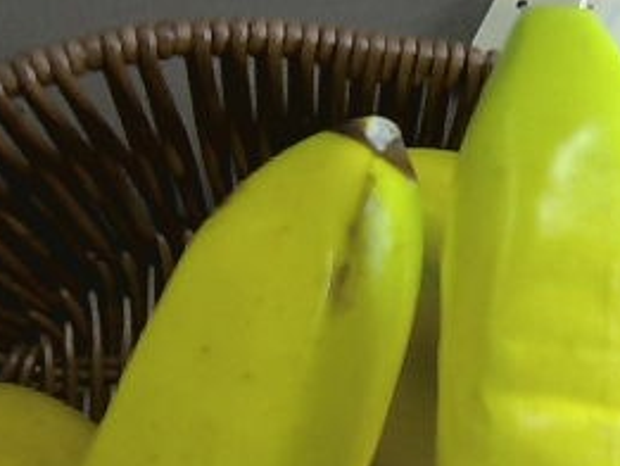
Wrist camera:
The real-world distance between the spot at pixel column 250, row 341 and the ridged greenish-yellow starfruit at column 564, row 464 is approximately 5.8 centimetres.
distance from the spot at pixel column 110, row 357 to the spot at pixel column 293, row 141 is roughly 6.3 centimetres
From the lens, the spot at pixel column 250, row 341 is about 16.0 centimetres away.
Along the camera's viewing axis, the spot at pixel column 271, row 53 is 21.2 centimetres out.
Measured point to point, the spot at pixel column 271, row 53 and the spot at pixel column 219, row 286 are 6.3 centimetres apart.
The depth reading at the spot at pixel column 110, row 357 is 24.6 centimetres.
